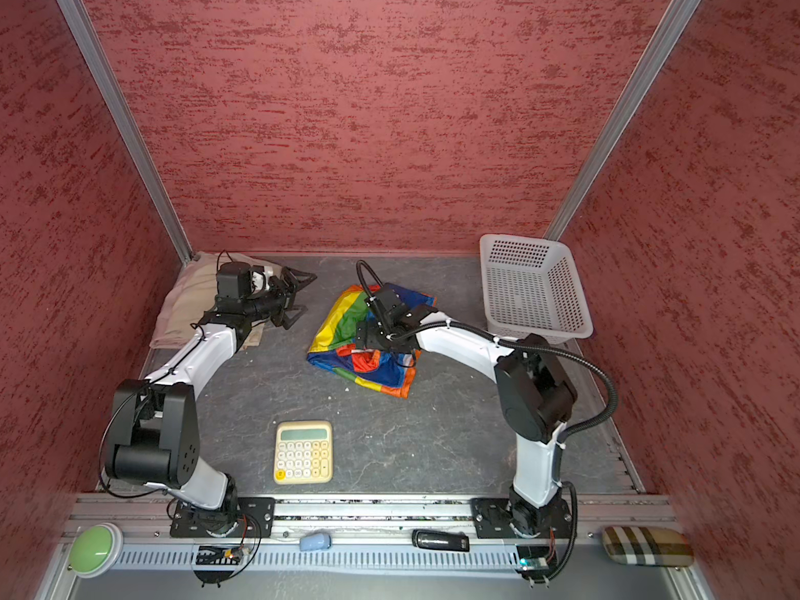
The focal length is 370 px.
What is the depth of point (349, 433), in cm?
87.0
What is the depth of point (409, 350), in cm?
88.8
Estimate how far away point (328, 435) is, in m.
0.844
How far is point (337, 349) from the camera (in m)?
0.936
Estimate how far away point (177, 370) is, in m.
0.507
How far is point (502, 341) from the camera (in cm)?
55.0
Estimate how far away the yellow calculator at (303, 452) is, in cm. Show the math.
Edges: (274, 452), (332, 452)
Physical size ≈ 12.9 cm
Apparent size = 332 - 274 = 58 px
Depth = focal length × physical size / apparent size = 370 × 12.9 / 58 = 82.3 cm
